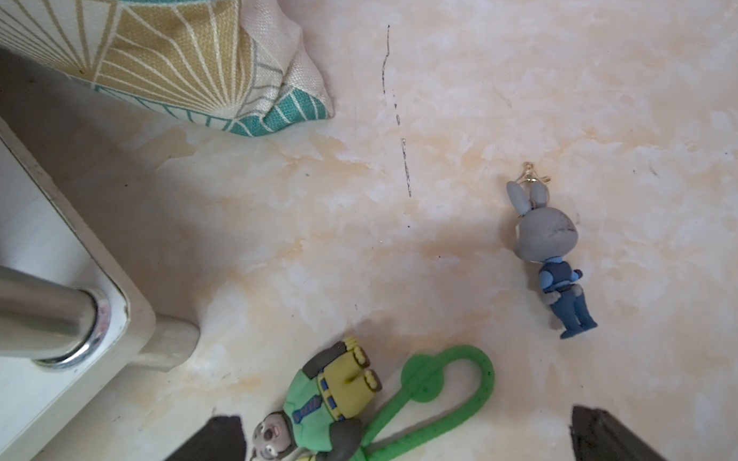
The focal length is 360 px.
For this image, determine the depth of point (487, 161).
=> Roughly 236 millimetres
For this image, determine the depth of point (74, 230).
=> Roughly 176 millimetres
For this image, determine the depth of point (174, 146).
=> Roughly 275 millimetres
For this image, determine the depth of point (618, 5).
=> Roughly 276 millimetres
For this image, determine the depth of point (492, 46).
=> Roughly 275 millimetres
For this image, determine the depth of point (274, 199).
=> Roughly 246 millimetres
